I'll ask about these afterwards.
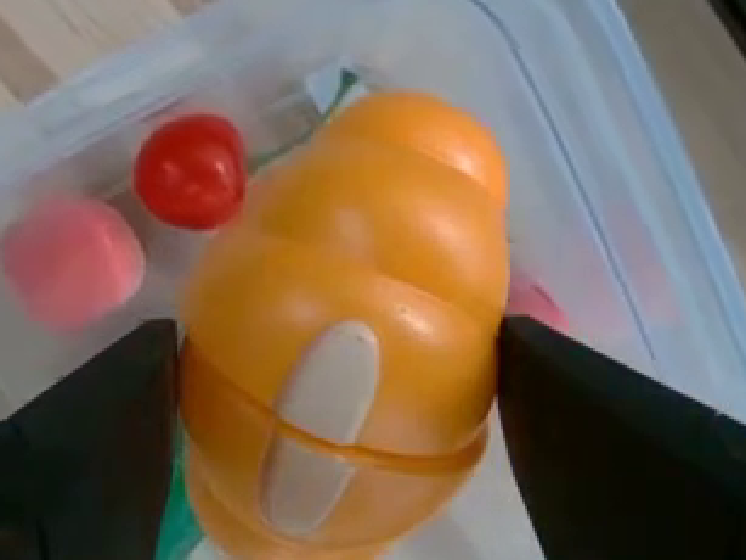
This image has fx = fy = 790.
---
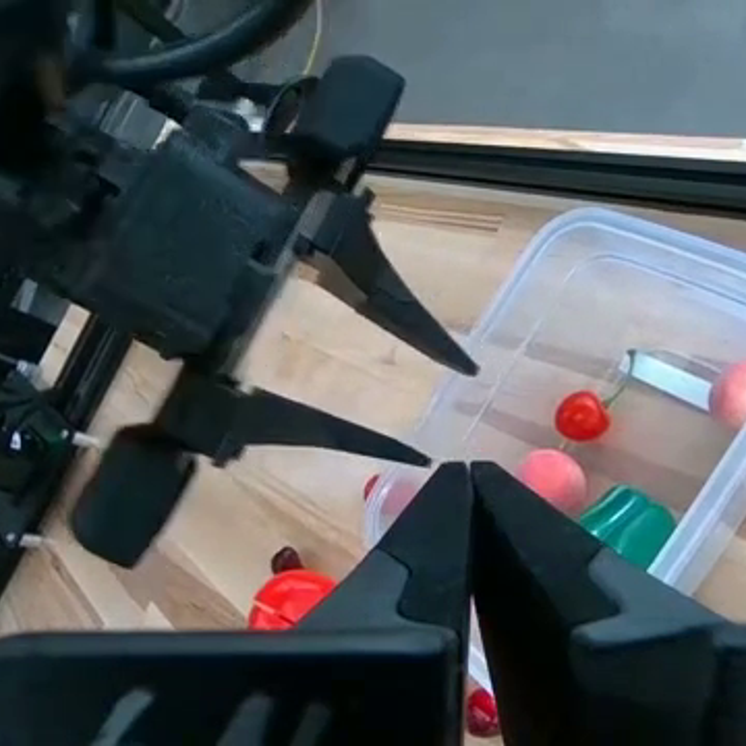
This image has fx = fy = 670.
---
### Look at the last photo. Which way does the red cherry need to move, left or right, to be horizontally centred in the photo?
left

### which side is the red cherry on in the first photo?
left

